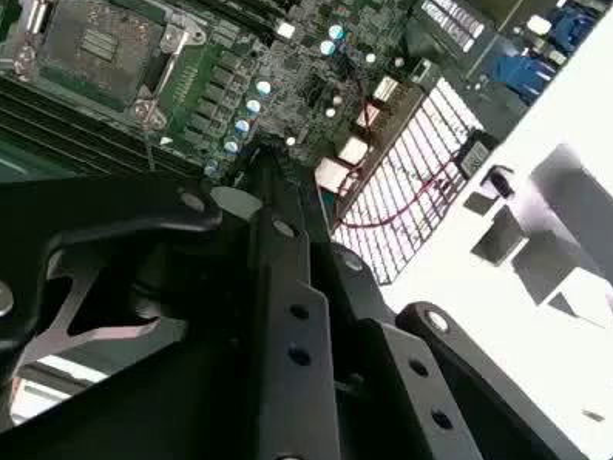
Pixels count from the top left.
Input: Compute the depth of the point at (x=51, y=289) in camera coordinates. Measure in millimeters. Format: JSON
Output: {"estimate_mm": 95}
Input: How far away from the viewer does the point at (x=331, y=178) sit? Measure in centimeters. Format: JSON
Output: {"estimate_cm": 35.0}
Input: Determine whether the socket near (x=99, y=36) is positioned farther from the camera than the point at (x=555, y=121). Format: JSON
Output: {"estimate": true}
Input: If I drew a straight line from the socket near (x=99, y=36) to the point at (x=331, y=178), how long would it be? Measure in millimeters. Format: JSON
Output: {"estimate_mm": 151}
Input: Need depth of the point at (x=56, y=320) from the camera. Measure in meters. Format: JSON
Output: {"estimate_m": 0.094}
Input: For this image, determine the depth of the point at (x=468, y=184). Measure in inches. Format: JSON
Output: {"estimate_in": 8.7}
